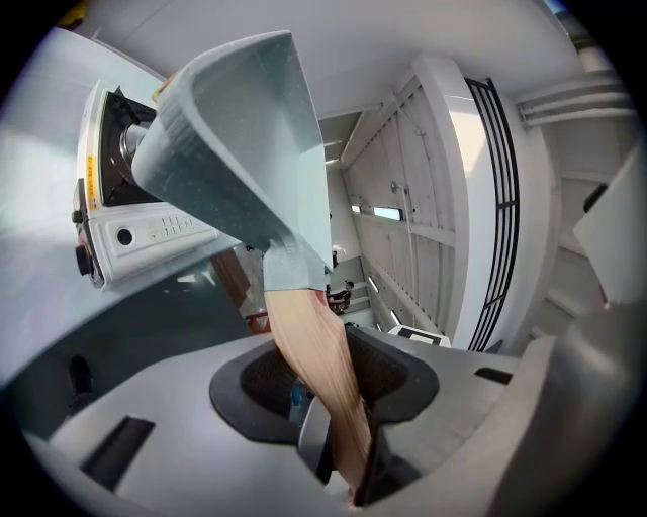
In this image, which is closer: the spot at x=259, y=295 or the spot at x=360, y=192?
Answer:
The spot at x=259, y=295
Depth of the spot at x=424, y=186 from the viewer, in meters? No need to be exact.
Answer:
1.8 metres
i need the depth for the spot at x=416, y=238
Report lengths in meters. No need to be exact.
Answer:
2.5 metres
